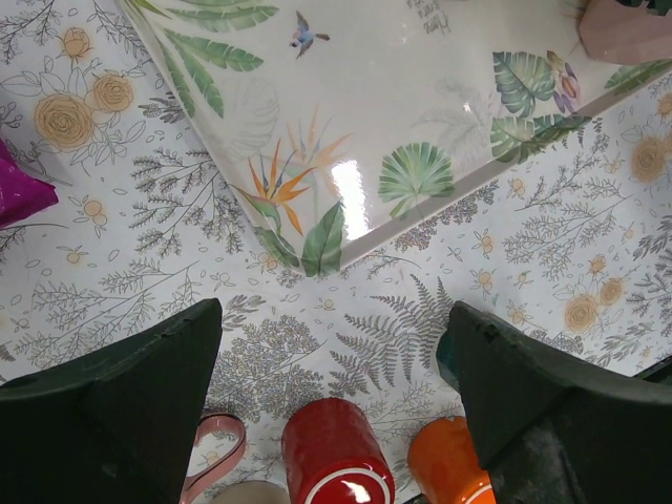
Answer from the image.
If a vertical line is drawn on the image halfway between the purple packet at column 24, row 194 and the orange mug at column 446, row 471, is the orange mug at column 446, row 471 to its right or left?
right
Suppose the orange mug at column 446, row 471 and the purple packet at column 24, row 194 switched positions. On which side of the orange mug at column 446, row 471 would the purple packet at column 24, row 194 then be, right or left?
right
From the camera's view, which way should the gripper move to get away from the pink mug at column 215, row 422: right or left?
right
If I pad the canvas so the pink mug at column 215, row 422 ends up centred, which side needs the extra padding, right or left?
left
